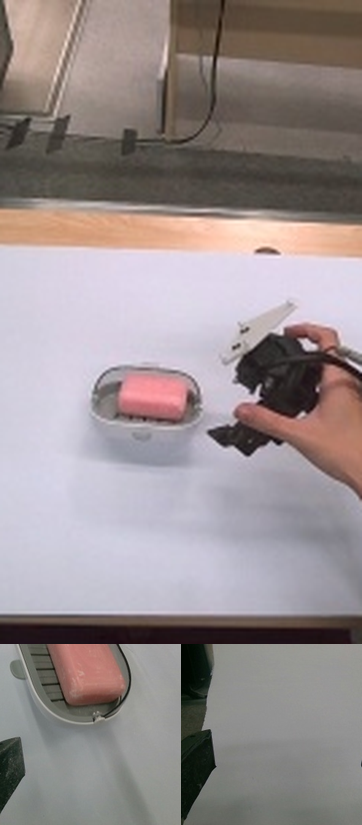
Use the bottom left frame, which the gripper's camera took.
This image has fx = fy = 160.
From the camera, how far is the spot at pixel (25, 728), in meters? I'd say 0.182 meters.
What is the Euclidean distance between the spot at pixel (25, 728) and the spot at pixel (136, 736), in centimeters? 12.2 centimeters
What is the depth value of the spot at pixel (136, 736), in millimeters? The spot at pixel (136, 736) sits about 175 millimeters away.
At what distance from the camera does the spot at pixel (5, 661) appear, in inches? It's about 8.1 inches away.
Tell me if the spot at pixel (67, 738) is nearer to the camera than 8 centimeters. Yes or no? no
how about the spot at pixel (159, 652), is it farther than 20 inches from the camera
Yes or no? no
